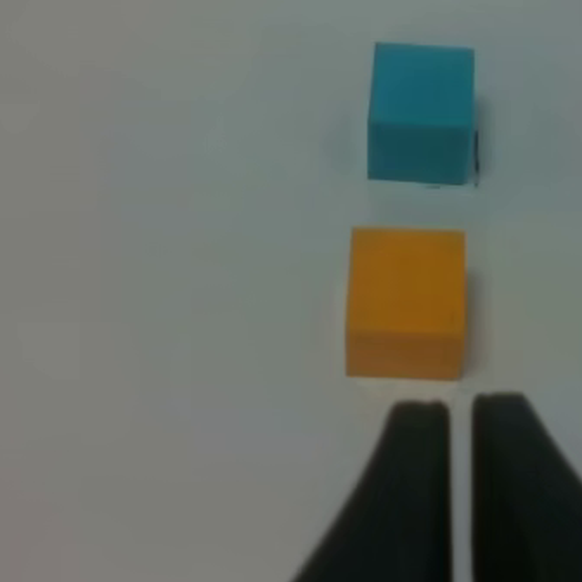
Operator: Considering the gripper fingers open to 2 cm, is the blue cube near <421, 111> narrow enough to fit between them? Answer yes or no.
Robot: No.
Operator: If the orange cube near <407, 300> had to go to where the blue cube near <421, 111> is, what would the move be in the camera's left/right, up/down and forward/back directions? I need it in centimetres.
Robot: 0.5 cm right; 6.8 cm up; 4.8 cm forward.
